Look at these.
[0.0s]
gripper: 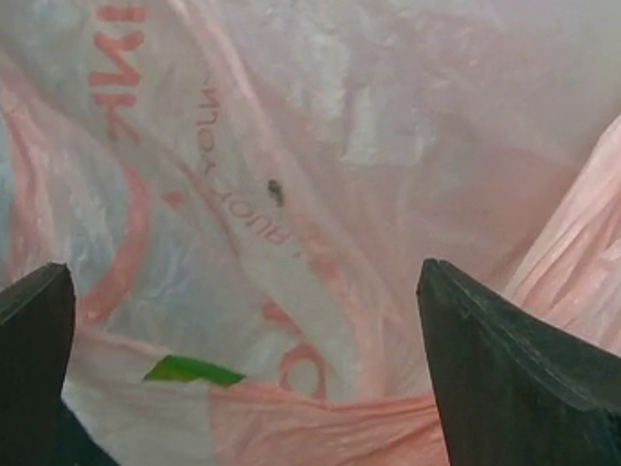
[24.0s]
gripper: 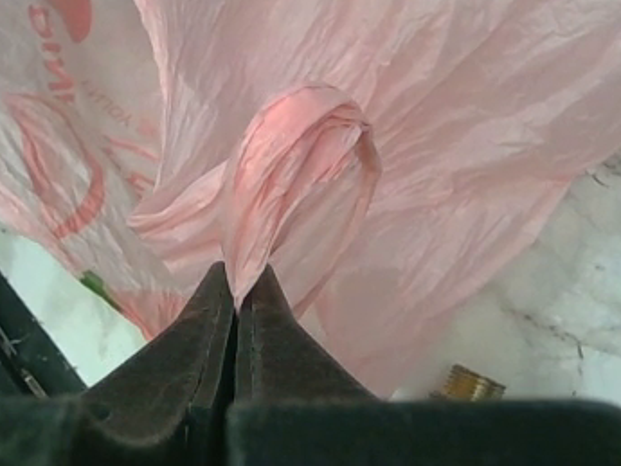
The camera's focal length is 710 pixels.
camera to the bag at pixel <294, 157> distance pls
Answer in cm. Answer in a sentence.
The bag at pixel <294, 157> is at a depth of 11.9 cm.
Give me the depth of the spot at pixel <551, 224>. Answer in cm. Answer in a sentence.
The distance from the camera to the spot at pixel <551, 224> is 27.6 cm.
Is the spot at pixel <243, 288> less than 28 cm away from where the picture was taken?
yes
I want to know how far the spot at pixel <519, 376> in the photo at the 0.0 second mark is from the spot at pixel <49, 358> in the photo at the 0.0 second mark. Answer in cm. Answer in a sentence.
A straight line from the spot at pixel <519, 376> in the photo at the 0.0 second mark to the spot at pixel <49, 358> in the photo at the 0.0 second mark would be 8.5 cm long.
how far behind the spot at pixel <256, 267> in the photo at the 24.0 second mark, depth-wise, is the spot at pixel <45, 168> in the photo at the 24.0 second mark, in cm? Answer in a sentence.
The range offset of the spot at pixel <45, 168> in the photo at the 24.0 second mark beyond the spot at pixel <256, 267> in the photo at the 24.0 second mark is 16.9 cm.
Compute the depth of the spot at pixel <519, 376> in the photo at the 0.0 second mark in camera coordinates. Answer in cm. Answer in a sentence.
The spot at pixel <519, 376> in the photo at the 0.0 second mark is at a depth of 9.2 cm.
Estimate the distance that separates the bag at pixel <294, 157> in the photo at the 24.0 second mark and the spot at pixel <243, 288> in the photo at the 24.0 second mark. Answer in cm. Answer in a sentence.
The straight-line distance between the bag at pixel <294, 157> in the photo at the 24.0 second mark and the spot at pixel <243, 288> in the photo at the 24.0 second mark is 2.4 cm.
